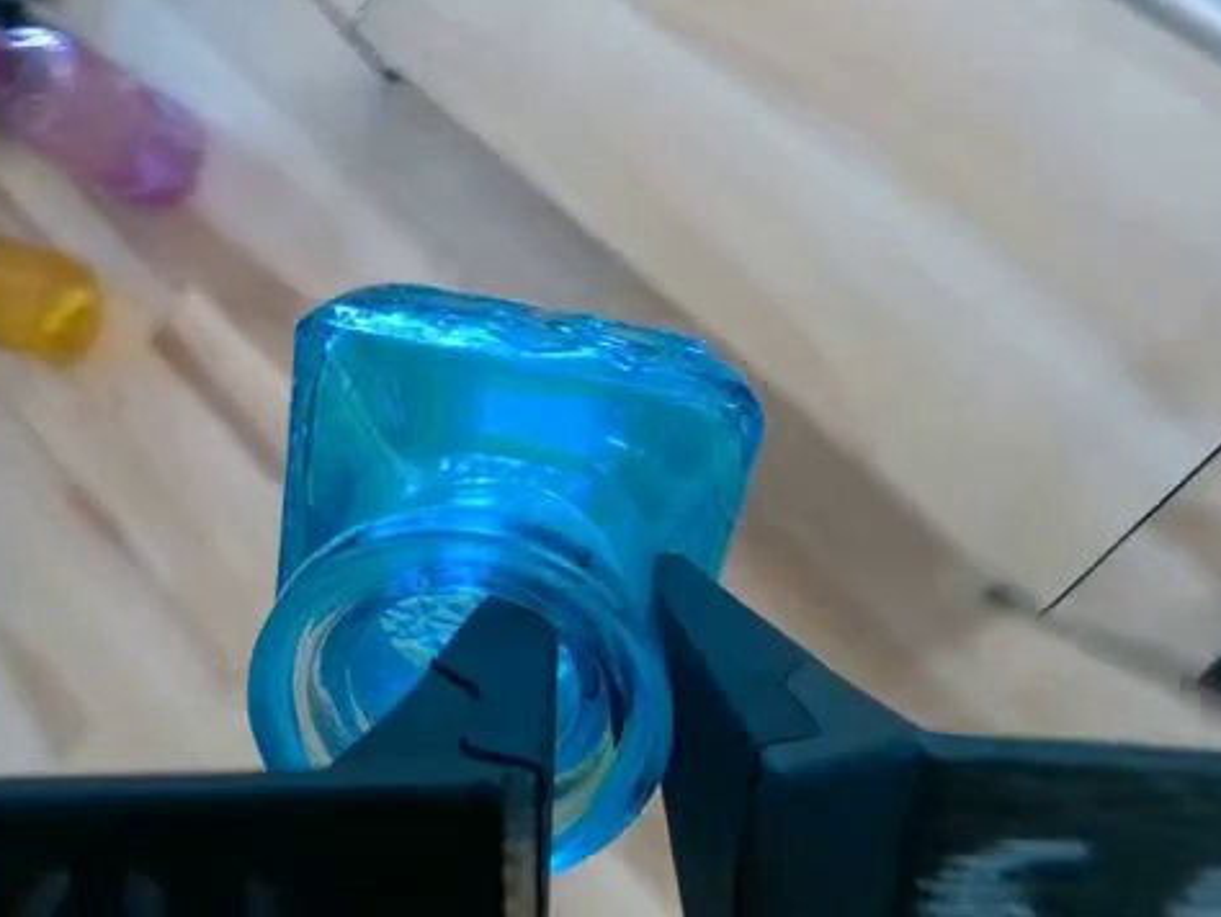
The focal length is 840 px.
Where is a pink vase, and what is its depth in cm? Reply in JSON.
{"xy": [63, 96], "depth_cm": 40.3}
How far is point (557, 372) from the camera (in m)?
0.111
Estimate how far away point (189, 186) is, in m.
0.483
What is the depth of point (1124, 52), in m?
0.319
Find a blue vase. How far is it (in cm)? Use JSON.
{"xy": [526, 439], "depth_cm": 11.3}
